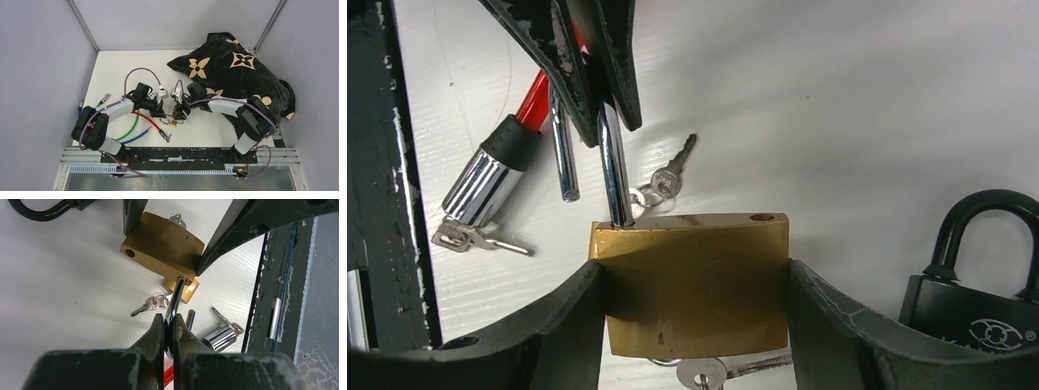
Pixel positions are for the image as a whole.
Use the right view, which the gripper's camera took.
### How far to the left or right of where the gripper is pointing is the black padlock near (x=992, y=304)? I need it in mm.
105 millimeters right

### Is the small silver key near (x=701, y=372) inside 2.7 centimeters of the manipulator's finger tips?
No

